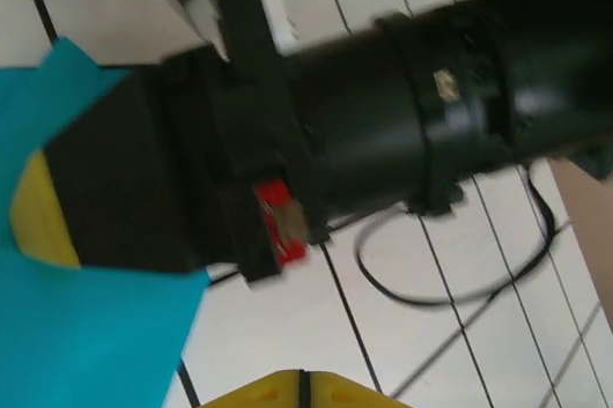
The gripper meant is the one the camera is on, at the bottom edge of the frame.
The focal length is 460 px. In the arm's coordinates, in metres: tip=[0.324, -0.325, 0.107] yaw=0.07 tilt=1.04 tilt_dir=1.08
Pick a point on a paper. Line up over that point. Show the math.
Paper: pixel (58, 358)
Going straight down, the gripper lands at: (120, 396)
Gap right in the picture ≈ -0.023 m
Gap up in the picture ≈ 0.012 m
Picture right, in the arm's axes = (cos(yaw), sin(yaw)) = (cos(0.07), sin(0.07)) = (0.998, 0.070)
Picture up, in the arm's axes = (-sin(yaw), cos(yaw)) = (-0.070, 0.998)
Move = gap right × picture right + gap up × picture up = -0.023 × (0.998, 0.070) + 0.012 × (-0.070, 0.998) = (-0.024, 0.010) m
Goal = tip + move = (0.324, -0.325) + (-0.024, 0.010) = (0.300, -0.315) m
Distance to move = √((-0.024)² + 0.010²) = 0.026 m
Lined up to begin with (within 0.02 m)? 0.026 ≥ 0.02, so no
